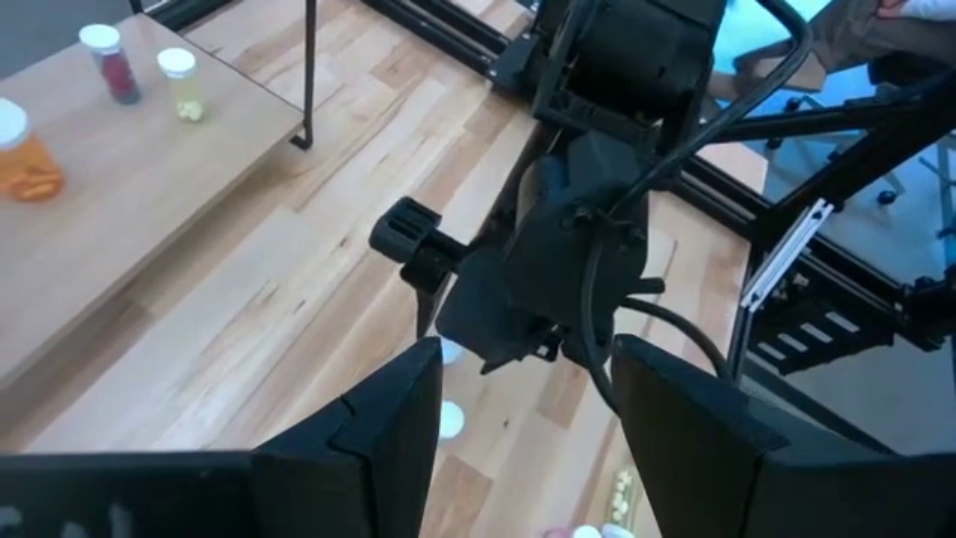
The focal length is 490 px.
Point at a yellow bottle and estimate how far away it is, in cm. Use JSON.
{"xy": [177, 60], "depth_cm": 39.1}
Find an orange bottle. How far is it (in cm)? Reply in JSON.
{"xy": [32, 174], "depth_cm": 35.2}
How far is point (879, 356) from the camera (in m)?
1.784
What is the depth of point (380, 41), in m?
0.625
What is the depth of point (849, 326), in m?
0.661
